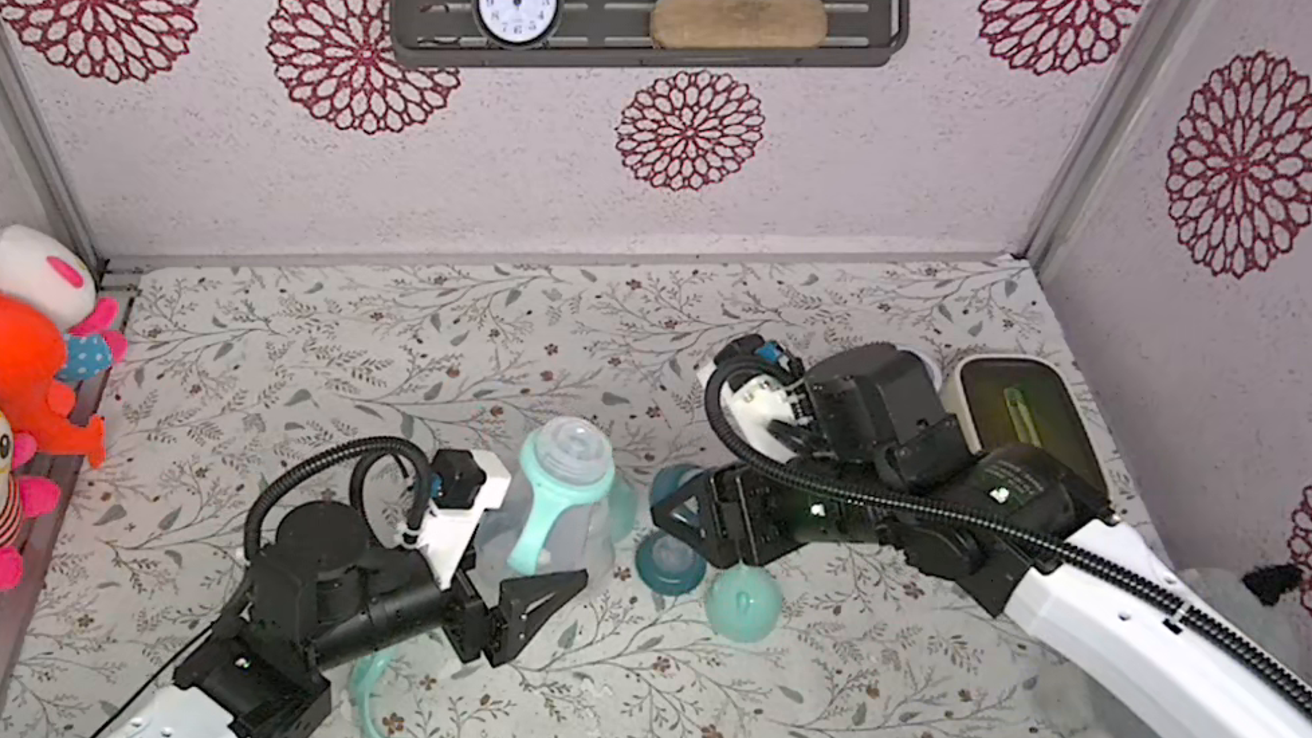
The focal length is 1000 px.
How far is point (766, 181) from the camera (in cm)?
120.4
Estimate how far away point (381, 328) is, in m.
1.173
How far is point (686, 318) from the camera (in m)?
1.186
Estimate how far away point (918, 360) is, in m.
0.568
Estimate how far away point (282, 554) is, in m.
0.598
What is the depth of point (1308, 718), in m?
0.435
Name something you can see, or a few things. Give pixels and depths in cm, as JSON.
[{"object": "orange plush toy", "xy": [8, 341], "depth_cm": 90.8}, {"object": "white plush blue polka-dot outfit", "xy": [30, 267], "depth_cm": 95.5}, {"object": "wooden brush", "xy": [679, 19], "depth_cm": 92.2}]
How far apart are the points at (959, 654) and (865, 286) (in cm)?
47.1
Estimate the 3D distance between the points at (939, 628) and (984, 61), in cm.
60.2
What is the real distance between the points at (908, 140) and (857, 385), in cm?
68.5
